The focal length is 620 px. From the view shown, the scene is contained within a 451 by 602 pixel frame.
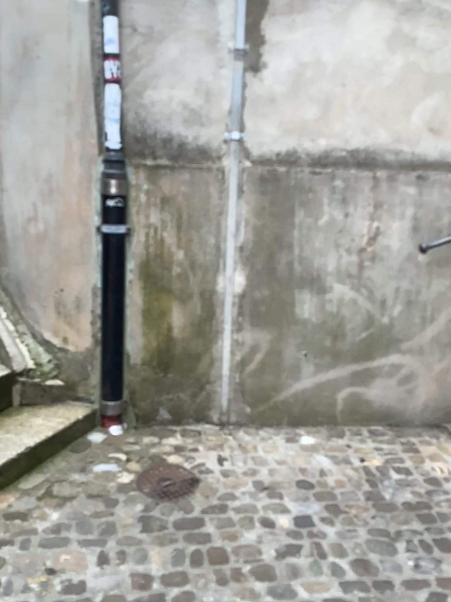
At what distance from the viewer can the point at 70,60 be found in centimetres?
274

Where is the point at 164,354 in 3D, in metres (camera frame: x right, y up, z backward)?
(-0.30, -0.26, -3.01)

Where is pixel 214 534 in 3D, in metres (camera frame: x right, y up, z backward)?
(-0.04, -0.86, -2.30)

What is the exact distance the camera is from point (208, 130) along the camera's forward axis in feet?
9.42

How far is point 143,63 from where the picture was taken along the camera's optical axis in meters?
2.83

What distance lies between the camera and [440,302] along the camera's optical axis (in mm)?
3139

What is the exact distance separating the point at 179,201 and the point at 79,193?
18.2 inches

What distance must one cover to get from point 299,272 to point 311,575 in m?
1.40

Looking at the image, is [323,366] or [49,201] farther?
[323,366]

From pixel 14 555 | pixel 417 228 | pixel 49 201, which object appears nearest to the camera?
pixel 14 555

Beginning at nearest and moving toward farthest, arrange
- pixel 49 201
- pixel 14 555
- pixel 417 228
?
pixel 14 555, pixel 49 201, pixel 417 228

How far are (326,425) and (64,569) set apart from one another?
5.06ft

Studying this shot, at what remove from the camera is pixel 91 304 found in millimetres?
2898

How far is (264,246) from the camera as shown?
298 centimetres

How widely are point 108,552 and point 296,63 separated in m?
2.24

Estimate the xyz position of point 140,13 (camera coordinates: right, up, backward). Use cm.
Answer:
(-38, 130, -278)

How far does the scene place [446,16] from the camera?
9.65 ft

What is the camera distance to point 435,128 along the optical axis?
302 cm

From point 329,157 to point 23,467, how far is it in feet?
6.42

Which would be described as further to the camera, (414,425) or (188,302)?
(414,425)

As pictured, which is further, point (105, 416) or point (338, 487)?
point (105, 416)

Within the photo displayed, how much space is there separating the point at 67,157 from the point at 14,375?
1049 mm

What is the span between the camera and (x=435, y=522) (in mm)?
2452
